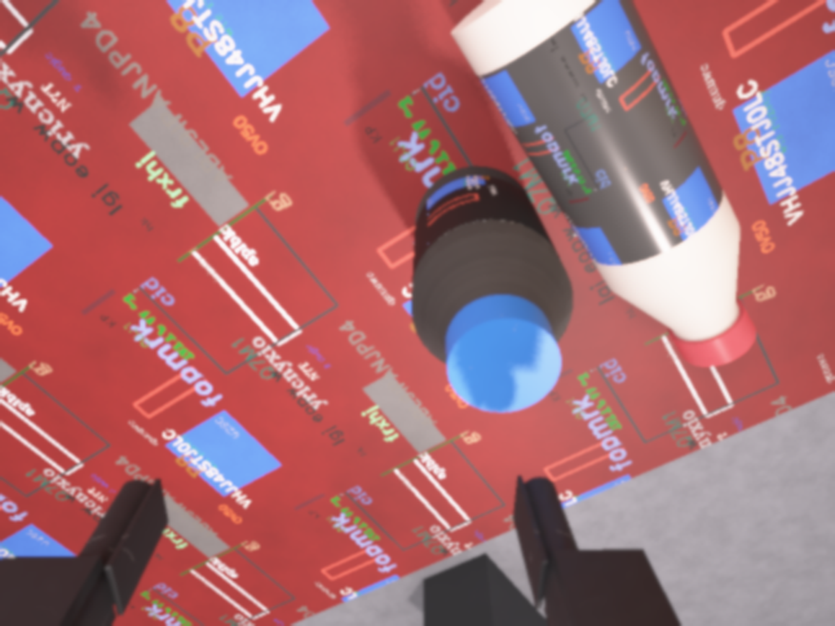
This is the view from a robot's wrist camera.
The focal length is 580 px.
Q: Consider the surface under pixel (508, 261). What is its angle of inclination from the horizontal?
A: 59 deg
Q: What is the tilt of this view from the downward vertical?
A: 29 deg
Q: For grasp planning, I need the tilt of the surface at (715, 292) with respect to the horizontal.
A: 26 deg
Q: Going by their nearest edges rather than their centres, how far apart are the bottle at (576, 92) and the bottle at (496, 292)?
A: 0.008 m
